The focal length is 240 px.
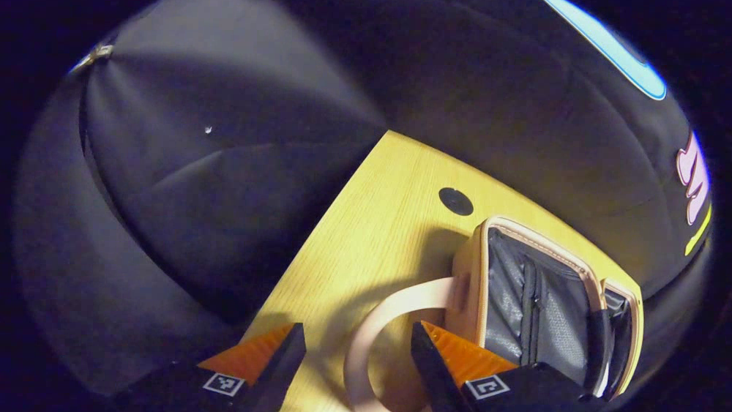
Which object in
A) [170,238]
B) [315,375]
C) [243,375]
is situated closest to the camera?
[243,375]

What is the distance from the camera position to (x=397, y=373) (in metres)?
0.138

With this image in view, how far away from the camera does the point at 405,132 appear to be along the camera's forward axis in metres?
0.384

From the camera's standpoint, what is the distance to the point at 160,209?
23.9 centimetres

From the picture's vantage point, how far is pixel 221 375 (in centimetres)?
5.6

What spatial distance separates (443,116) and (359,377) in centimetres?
37.1

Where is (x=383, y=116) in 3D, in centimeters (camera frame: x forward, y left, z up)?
(36.8, -3.0, 17.1)

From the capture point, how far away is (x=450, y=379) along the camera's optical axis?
0.224ft

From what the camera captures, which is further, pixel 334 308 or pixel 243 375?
pixel 334 308

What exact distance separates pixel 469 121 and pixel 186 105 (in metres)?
0.403

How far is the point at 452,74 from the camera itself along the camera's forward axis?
0.812 feet

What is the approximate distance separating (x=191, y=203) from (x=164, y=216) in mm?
49

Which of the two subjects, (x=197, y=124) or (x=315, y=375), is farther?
(x=197, y=124)

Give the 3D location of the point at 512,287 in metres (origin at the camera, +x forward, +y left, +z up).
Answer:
(0.184, -0.144, -0.087)

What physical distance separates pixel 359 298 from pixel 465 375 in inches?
4.91

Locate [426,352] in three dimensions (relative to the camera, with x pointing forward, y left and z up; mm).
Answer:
(101, -34, -90)

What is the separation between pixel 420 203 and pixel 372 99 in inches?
7.93

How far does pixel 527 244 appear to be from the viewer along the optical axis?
0.210 metres

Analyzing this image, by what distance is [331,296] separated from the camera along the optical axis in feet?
0.587

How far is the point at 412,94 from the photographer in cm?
30.3

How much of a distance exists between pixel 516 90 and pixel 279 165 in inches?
14.29

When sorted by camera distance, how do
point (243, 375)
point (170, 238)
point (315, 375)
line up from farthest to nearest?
point (170, 238) → point (315, 375) → point (243, 375)

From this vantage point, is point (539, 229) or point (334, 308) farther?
point (539, 229)
